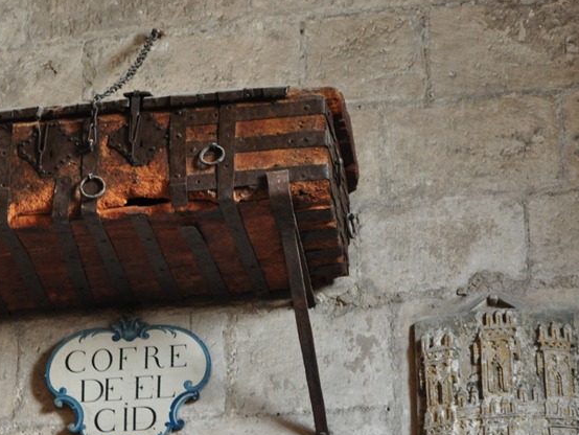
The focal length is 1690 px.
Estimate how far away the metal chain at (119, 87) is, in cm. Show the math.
Opposite edges: (158, 28), (86, 146)
True size: about 34.1 cm
Size in pixels = sqrt((158 - 86)^2 + (146 - 28)^2) = 138 px
Distance from the camera = focal length * true size / size in pixels = 1690 * 34.1 / 138 = 417.6 cm
